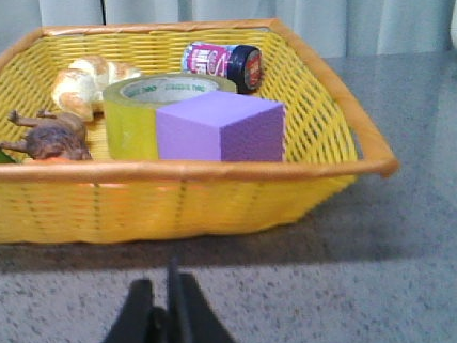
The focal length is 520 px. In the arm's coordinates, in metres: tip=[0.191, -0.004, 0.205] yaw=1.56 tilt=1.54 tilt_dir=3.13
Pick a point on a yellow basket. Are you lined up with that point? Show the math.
Yellow basket: at (99, 201)
Spot straight below the gripper: below the picture
Error right in the picture ≈ -0.037 m
Error up in the picture ≈ 0.160 m
Picture right, in the arm's axes = (cos(yaw), sin(yaw)) = (cos(1.56), sin(1.56)) = (0.011, 1.000)
Picture up, in the arm's axes = (-sin(yaw), cos(yaw)) = (-1.000, 0.011)
Move = error right * picture right + error up * picture up = -0.037 * (0.011, 1.000) + 0.160 * (-1.000, 0.011) = (-0.160, -0.035) m
New position = tip + move = (0.191, -0.004) + (-0.160, -0.035) = (0.031, -0.039) m
Length of the move = sqrt((-0.160)^2 + (-0.035)^2) = 0.164 m
Lined up (within 0.02 m)? 0.164 >= 0.02, so no
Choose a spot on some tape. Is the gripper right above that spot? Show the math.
Tape: at (123, 119)
Spot straight below the gripper: below the picture
Error right in the picture ≈ -0.031 m
Error up in the picture ≈ 0.289 m
Picture right, in the arm's axes = (cos(yaw), sin(yaw)) = (cos(1.56), sin(1.56)) = (0.011, 1.000)
Picture up, in the arm's axes = (-sin(yaw), cos(yaw)) = (-1.000, 0.011)
Move = error right * picture right + error up * picture up = -0.031 * (0.011, 1.000) + 0.289 * (-1.000, 0.011) = (-0.289, -0.028) m
New position = tip + move = (0.191, -0.004) + (-0.289, -0.028) = (-0.098, -0.032) m
Length of the move = sqrt((-0.289)^2 + (-0.028)^2) = 0.290 m
Lined up (within 0.02 m)? 0.290 >= 0.02, so no
